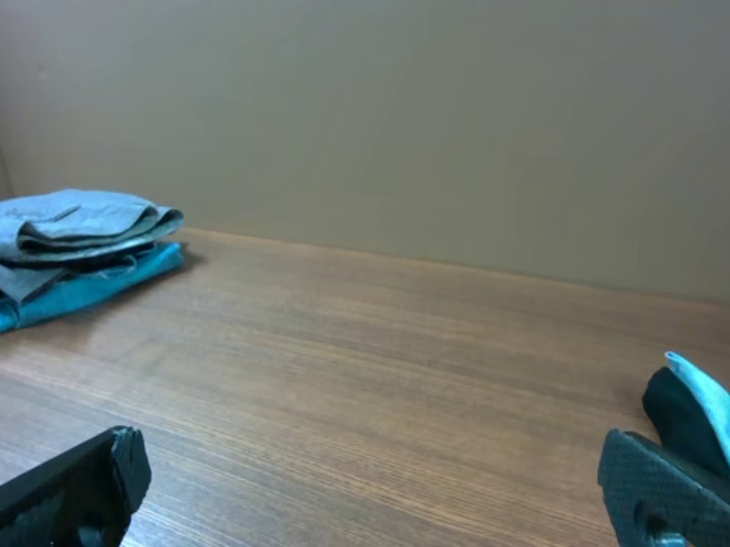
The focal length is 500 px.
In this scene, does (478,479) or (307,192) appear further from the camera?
(307,192)

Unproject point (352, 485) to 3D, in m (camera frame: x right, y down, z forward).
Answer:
(-0.008, 0.139, 0.323)

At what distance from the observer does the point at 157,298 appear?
57.4cm

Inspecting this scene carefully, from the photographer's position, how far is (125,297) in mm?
580

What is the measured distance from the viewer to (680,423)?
0.335 meters

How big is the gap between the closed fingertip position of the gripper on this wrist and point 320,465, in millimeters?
264

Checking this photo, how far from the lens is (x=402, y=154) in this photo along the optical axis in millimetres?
608

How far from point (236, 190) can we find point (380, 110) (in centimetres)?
26.1

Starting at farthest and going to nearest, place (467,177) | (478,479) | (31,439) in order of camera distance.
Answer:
(467,177) > (31,439) > (478,479)

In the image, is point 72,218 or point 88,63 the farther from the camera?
point 88,63

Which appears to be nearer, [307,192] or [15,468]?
[15,468]

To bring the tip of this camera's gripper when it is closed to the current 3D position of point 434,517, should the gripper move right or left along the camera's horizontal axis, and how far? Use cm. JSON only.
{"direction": "right", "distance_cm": 4.1}

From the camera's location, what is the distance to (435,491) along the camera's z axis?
1.036 feet

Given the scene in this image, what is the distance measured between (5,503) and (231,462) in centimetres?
30.2

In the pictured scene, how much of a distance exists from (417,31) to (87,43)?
0.512 m

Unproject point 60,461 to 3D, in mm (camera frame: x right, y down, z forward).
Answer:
(-46, 28, 75)

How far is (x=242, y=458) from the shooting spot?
346mm

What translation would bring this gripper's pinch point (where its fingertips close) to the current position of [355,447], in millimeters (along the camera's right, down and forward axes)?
(-9, 90, 259)

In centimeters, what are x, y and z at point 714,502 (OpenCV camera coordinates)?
(4.7, 3.1, 6.5)

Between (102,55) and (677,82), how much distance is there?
0.752 m

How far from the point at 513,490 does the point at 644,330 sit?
263 millimetres

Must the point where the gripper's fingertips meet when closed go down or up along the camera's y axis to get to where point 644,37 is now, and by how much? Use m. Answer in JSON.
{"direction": "up", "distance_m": 0.261}

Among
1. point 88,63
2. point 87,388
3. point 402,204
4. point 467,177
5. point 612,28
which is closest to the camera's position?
point 87,388

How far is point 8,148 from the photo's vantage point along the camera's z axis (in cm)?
90.3

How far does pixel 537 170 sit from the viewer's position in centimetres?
55.2

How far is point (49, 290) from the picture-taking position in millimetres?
521

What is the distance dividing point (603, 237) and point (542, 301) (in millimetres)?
102
